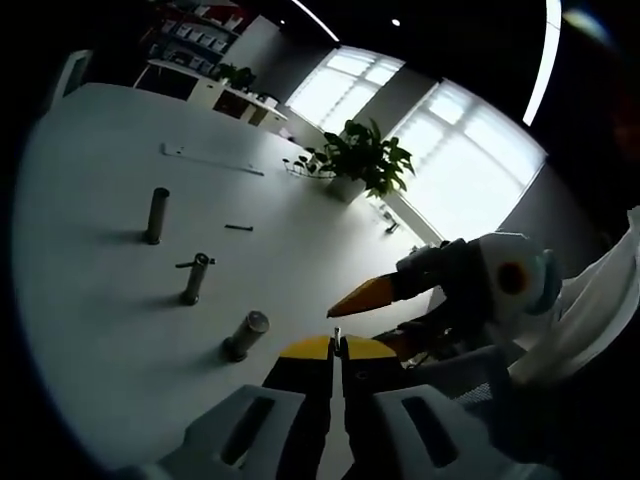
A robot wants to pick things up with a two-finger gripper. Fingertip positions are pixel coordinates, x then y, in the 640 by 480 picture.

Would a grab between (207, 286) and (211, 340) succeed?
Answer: No

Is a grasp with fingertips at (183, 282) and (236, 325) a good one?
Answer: No

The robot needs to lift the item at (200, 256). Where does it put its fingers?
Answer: [[188, 257], [203, 304]]

